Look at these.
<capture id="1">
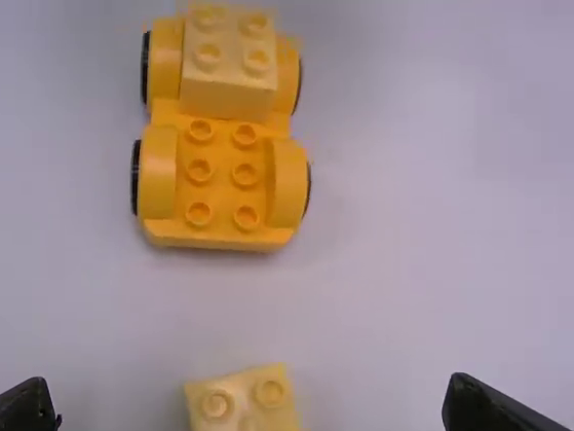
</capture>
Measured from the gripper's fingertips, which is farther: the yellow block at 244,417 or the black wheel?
the black wheel

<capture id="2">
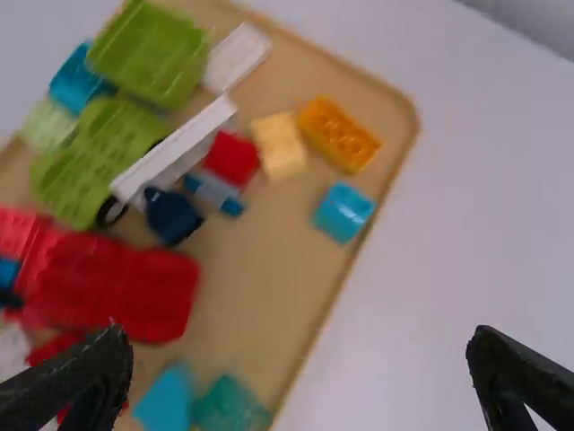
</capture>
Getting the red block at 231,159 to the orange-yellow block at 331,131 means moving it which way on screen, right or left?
right

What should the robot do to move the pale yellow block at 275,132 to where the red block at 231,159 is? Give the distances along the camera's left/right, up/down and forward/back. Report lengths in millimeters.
left by 31 mm, down by 22 mm and back by 12 mm

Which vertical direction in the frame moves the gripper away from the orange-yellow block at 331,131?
down

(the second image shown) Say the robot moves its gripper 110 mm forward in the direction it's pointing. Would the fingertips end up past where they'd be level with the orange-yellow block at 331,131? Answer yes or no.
no

